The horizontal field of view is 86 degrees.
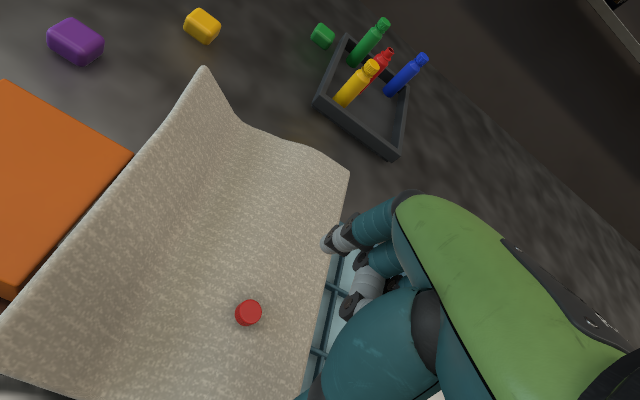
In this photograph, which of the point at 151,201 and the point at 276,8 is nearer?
the point at 151,201

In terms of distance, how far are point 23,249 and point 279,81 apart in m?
0.347

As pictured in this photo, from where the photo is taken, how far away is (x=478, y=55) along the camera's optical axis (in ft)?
5.624

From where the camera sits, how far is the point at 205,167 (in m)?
0.307

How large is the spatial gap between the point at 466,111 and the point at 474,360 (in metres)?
0.813

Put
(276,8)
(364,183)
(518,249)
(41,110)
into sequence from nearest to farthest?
(518,249), (41,110), (364,183), (276,8)

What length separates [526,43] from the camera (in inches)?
63.98

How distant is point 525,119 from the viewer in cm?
190.2

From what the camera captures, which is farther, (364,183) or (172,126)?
(364,183)

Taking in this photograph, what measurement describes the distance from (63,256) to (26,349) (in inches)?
1.90

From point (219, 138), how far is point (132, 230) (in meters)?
0.133

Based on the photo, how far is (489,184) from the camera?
0.685 meters

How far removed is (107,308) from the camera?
21.7 centimetres

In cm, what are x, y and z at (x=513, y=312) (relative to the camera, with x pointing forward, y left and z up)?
(7.6, -4.2, -2.5)

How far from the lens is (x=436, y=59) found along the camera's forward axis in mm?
1776

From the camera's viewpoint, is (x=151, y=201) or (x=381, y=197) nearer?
(x=151, y=201)

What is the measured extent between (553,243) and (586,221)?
284 millimetres

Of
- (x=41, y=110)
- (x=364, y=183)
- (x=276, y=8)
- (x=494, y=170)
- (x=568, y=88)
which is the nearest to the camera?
(x=41, y=110)

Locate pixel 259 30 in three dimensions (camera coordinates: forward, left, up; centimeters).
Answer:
(49.0, 8.5, 23.9)

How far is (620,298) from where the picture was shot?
2.632 feet

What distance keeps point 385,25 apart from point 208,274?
0.433 metres

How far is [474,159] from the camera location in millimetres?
698

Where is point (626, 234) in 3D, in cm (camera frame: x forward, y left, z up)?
(233.4, -206.1, -23.2)
